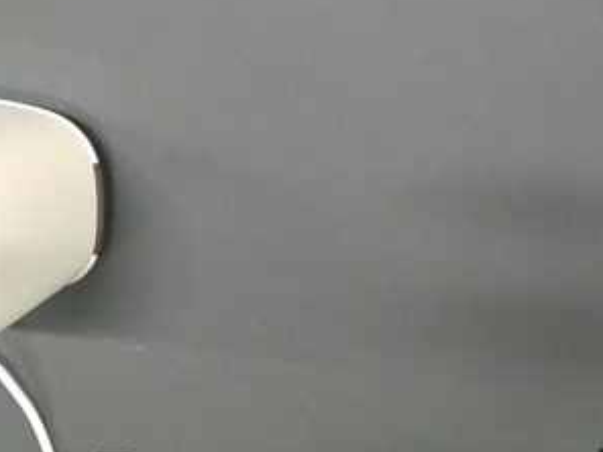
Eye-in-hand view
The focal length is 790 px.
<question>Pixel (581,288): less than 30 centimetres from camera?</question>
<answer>Nope.</answer>
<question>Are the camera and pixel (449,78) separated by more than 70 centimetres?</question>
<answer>Nope.</answer>
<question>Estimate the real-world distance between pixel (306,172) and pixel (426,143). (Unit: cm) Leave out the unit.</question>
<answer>8.8</answer>
